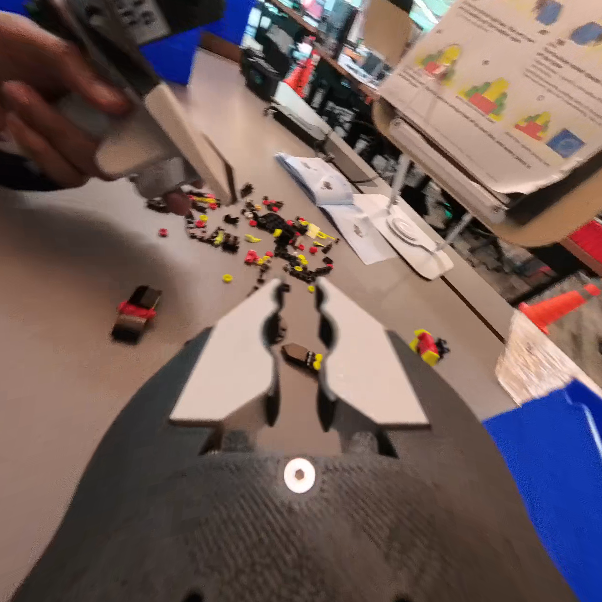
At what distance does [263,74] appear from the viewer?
586mm

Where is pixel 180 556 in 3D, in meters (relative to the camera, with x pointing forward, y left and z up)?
(0.040, 0.019, -0.041)

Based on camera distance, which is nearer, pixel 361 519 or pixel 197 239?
pixel 361 519

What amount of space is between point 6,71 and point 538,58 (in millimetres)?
526

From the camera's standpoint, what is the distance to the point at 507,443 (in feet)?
0.764

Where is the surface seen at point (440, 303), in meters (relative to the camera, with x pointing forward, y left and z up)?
(0.411, -0.227, -0.004)

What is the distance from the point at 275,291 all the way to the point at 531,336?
0.599m

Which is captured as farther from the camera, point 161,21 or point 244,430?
point 161,21

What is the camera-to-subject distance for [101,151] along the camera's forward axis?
143mm

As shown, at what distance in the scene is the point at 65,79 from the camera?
13.7 cm

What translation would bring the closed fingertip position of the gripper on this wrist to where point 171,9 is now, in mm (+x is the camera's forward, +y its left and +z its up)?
(25, 91, 191)

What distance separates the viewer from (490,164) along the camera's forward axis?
336 millimetres

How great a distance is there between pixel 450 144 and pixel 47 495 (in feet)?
1.683

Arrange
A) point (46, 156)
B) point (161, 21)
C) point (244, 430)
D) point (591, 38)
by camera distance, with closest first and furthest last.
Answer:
1. point (244, 430)
2. point (46, 156)
3. point (161, 21)
4. point (591, 38)

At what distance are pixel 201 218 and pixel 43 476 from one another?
9.14 inches

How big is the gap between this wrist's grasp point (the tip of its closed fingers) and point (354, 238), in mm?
281

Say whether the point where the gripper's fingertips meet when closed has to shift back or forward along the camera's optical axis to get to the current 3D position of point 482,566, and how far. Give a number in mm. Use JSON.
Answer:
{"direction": "back", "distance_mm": 113}

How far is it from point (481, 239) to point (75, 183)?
411.7 cm

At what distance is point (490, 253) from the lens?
3265mm

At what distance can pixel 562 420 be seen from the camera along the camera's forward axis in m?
0.203

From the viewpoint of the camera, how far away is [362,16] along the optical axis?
1605 mm

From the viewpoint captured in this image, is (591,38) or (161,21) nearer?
(161,21)

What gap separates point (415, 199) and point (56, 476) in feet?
7.545

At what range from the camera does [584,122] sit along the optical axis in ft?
0.979

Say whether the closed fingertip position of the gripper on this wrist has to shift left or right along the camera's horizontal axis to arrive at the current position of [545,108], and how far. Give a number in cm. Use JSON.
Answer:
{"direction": "right", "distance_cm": 30.3}

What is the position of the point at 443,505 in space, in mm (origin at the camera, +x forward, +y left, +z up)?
(46, -26, -37)

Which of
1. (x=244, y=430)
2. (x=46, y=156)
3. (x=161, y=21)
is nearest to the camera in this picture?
(x=244, y=430)
